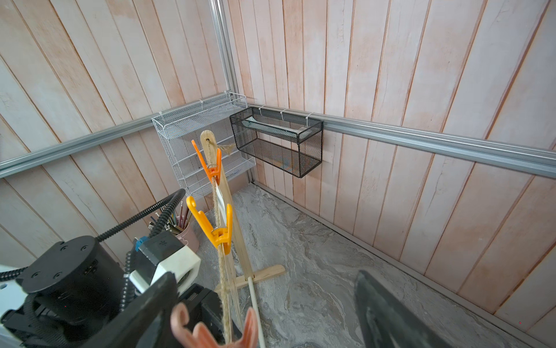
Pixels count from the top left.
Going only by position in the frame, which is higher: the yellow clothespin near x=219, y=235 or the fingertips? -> The yellow clothespin near x=219, y=235 is higher in the frame.
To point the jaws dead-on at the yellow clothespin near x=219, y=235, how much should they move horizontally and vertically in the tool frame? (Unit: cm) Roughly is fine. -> Shift 5 cm to the left and 5 cm down.
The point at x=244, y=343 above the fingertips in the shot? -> No.
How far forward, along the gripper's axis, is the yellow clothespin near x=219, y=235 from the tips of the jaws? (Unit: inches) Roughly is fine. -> 3 in more.
